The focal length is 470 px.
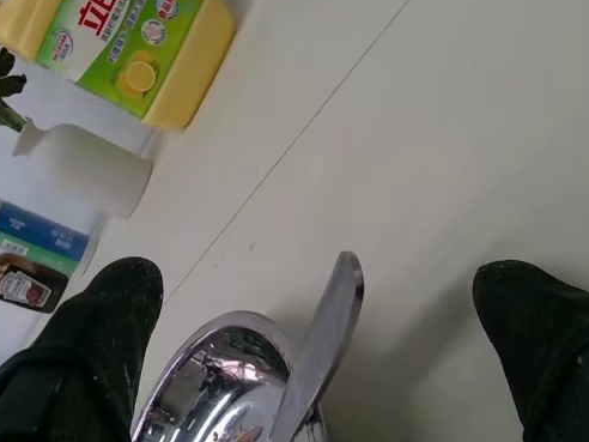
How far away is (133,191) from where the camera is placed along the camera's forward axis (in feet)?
1.727

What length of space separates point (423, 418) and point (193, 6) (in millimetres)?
440

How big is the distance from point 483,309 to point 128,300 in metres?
0.070

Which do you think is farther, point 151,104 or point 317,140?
point 151,104

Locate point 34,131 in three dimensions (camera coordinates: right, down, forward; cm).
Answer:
(-28.2, -9.8, 49.9)

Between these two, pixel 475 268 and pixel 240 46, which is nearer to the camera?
pixel 475 268

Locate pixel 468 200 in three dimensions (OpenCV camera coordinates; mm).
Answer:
(49, -6, 135)

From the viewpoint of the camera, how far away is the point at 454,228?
134 mm

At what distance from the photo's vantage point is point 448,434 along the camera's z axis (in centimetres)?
10.4

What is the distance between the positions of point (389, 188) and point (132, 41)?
356 millimetres

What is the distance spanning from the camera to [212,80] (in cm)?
48.0

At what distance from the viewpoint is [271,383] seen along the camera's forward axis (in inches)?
6.82

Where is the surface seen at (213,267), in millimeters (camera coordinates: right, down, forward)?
(-48, 28, 276)

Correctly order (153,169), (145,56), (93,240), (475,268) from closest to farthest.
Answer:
(475,268), (145,56), (153,169), (93,240)

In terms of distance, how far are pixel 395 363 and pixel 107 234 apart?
58.2cm

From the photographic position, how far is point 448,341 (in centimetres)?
11.6

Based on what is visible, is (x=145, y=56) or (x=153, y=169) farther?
(x=153, y=169)

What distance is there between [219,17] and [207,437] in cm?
40.0

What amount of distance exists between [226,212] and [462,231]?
187 mm

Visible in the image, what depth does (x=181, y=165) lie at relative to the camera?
446 mm

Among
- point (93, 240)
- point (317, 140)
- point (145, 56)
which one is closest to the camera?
point (317, 140)

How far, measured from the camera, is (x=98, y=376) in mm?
64

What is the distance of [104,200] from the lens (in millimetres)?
527
